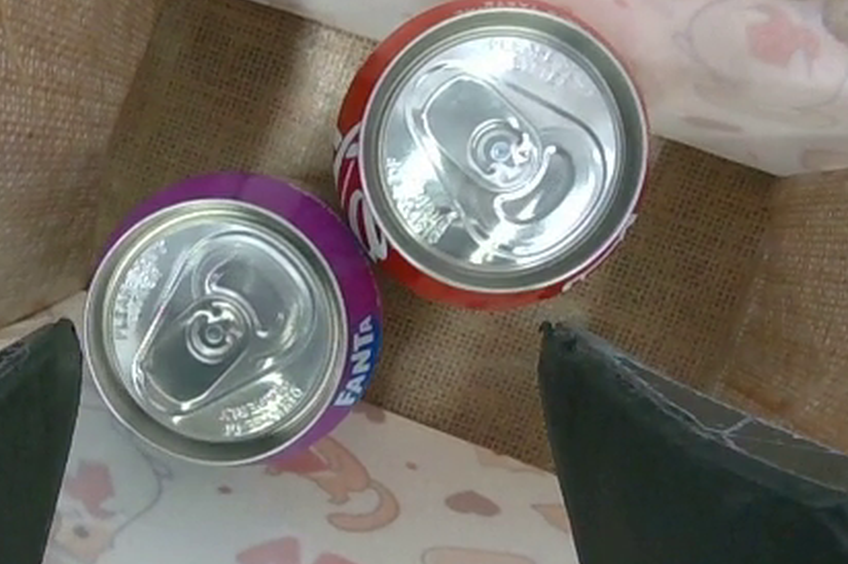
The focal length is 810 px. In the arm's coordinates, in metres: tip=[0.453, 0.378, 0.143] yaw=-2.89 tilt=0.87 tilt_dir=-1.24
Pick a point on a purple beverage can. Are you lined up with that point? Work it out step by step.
Purple beverage can: at (231, 318)
Where the gripper would land if lowered straight down: (313, 342)
Gap right in the image ≈ -0.016 m
Gap up in the image ≈ 0.005 m
Image right, in the arm's axes = (cos(yaw), sin(yaw)) = (cos(-2.89), sin(-2.89)) = (-0.969, -0.249)
Image up, in the arm's axes = (-sin(yaw), cos(yaw)) = (0.249, -0.969)
Move = gap right × image right + gap up × image up = -0.016 × (-0.969, -0.249) + 0.005 × (0.249, -0.969) = (0.017, -0.001) m
New position = tip + move = (0.453, 0.378) + (0.017, -0.001) = (0.470, 0.377) m
Length of the move = √(0.017² + (-0.001)²) = 0.017 m
Lined up (within 0.02 m)? 0.017 < 0.02, so yes
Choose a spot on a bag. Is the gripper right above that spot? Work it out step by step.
Bag: at (140, 5)
Where the gripper would land if lowered straight down: (313, 342)
Gap right in the image ≈ -0.053 m
Gap up in the image ≈ 0.086 m
Image right, in the arm's axes = (cos(yaw), sin(yaw)) = (cos(-2.89), sin(-2.89)) = (-0.969, -0.249)
Image up, in the arm's axes = (-sin(yaw), cos(yaw)) = (0.249, -0.969)
Move = gap right × image right + gap up × image up = -0.053 × (-0.969, -0.249) + 0.086 × (0.249, -0.969) = (0.073, -0.070) m
New position = tip + move = (0.453, 0.378) + (0.073, -0.070) = (0.526, 0.308) m
Length of the move = √(0.073² + (-0.070)²) = 0.101 m
Lined up (within 0.02 m)? 0.101 ≥ 0.02, so no
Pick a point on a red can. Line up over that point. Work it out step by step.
Red can: at (492, 134)
Where the gripper would land if lowered straight down: (313, 342)
Gap right in the image ≈ 0.034 m
Gap up in the image ≈ 0.041 m
Image right, in the arm's axes = (cos(yaw), sin(yaw)) = (cos(-2.89), sin(-2.89)) = (-0.969, -0.249)
Image up, in the arm's axes = (-sin(yaw), cos(yaw)) = (0.249, -0.969)
Move = gap right × image right + gap up × image up = 0.034 × (-0.969, -0.249) + 0.041 × (0.249, -0.969) = (-0.023, -0.048) m
New position = tip + move = (0.453, 0.378) + (-0.023, -0.048) = (0.430, 0.330) m
Length of the move = √((-0.023)² + (-0.048)²) = 0.053 m
Lined up to begin with (within 0.02 m)? 0.053 ≥ 0.02, so no
